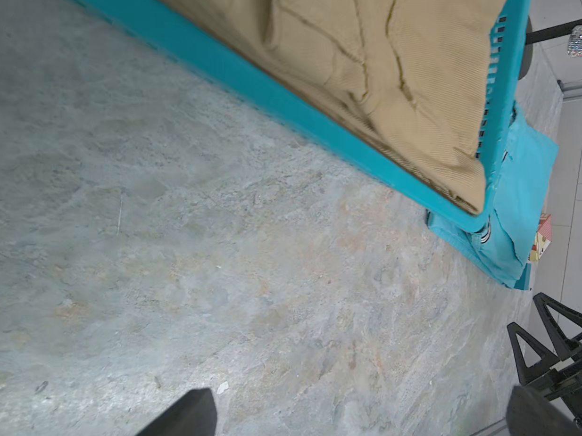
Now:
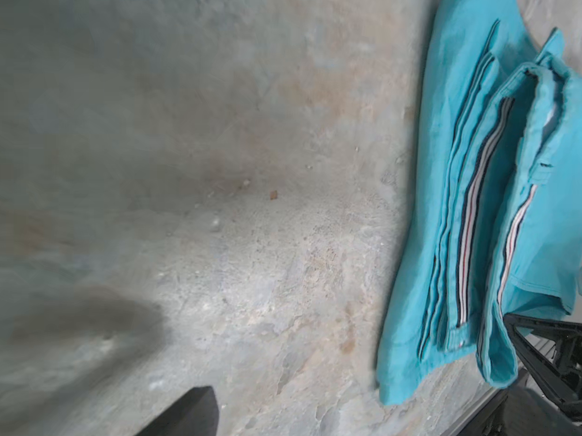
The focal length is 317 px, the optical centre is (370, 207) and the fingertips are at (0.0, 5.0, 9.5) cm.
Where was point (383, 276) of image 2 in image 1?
[373, 329]
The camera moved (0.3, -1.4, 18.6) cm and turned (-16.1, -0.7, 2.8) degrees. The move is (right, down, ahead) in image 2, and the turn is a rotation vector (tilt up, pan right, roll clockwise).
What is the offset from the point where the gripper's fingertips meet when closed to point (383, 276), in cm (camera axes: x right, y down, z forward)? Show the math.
Match in image 1: (373, 329)
Lens distortion: small, but non-square pixels can throw off triangulation
Depth by eye ≈ 17.9 cm
Right of the camera ≈ 0.7 cm
Down from the camera ≈ 3.6 cm
From the fingertips = (right, down, depth) - fingertips = (0.7, 3.6, 17.9) - (0.0, 5.0, 9.5) = (0.7, -1.4, 8.4) cm
Would closing now pinch that exact spot? no
